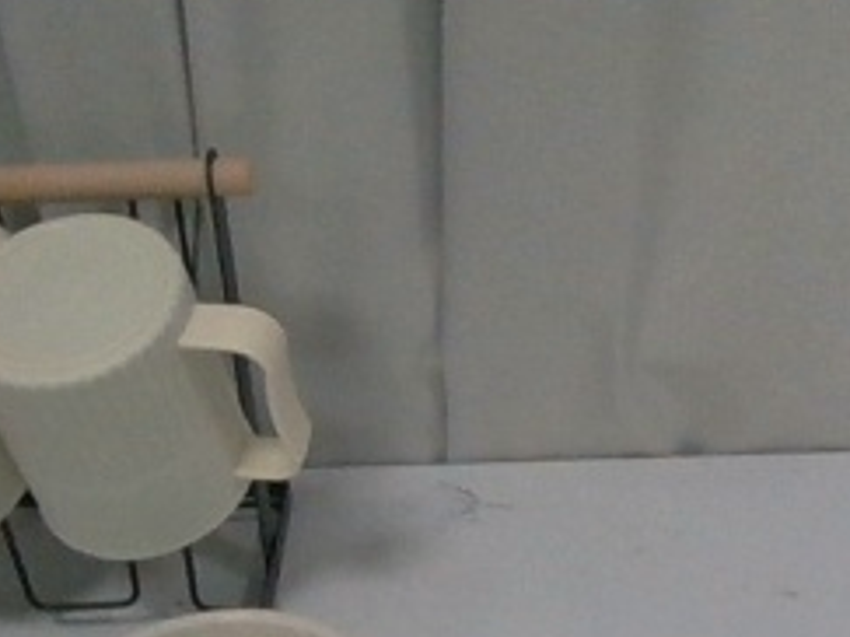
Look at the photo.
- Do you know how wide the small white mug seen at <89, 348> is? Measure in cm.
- 9.1 centimetres
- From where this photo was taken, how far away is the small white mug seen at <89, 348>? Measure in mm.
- 427 millimetres
